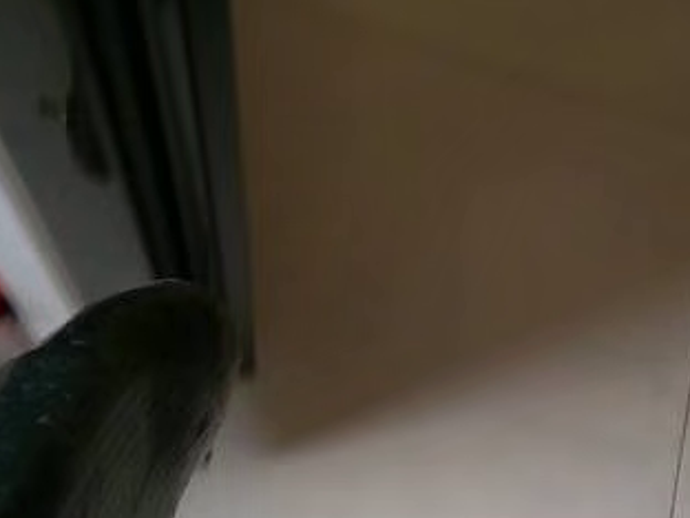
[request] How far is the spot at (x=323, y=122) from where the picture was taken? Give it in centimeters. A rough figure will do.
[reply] The spot at (x=323, y=122) is at a depth of 85 centimetres.
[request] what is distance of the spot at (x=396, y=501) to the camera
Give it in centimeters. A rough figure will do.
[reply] Measured from the camera, the spot at (x=396, y=501) is 74 centimetres away.
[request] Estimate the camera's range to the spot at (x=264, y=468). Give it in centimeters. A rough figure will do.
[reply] Along the camera's viewing axis, the spot at (x=264, y=468) is 74 centimetres out.
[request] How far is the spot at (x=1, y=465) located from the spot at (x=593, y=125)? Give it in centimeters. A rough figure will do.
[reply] The segment joining the spot at (x=1, y=465) and the spot at (x=593, y=125) has a length of 87 centimetres.
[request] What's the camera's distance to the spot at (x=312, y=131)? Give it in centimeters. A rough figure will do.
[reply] From the viewpoint of this photo, the spot at (x=312, y=131) is 85 centimetres away.
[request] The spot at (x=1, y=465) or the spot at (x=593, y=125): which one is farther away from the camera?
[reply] Of the spot at (x=1, y=465) and the spot at (x=593, y=125), the one with the larger depth is the spot at (x=593, y=125).
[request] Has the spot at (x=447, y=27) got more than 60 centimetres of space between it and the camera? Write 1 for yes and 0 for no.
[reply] 1
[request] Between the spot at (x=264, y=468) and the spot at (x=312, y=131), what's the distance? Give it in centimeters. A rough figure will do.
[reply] Taking depth into account, the spot at (x=264, y=468) and the spot at (x=312, y=131) are 31 centimetres apart.
